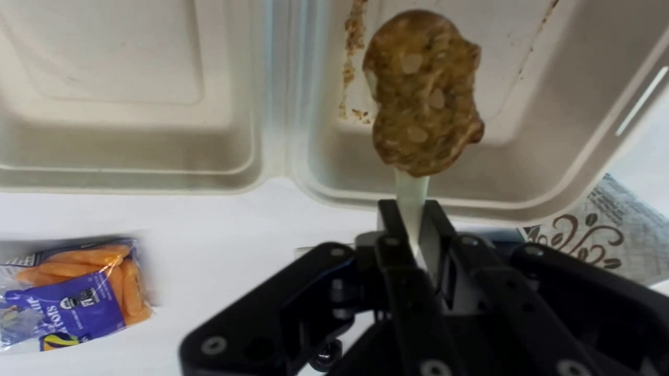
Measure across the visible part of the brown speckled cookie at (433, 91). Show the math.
Actual size ≈ 3.4 cm
Opposite edges: (372, 95), (473, 90)
Size in pixels = √((473 - 372)² + (95 - 90)²) = 101 px
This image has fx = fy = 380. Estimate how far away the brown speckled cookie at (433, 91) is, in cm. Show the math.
Depth = focal length · actual size / size in pixels = 380 · 3.4 / 101 = 12.8 cm
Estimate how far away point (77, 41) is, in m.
0.17
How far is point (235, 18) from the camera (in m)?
0.17
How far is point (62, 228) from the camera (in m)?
0.24
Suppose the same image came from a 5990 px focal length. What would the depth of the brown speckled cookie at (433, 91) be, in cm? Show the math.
Depth = focal length · actual size / size in pixels = 5990 · 3.4 / 101 = 201.6 cm
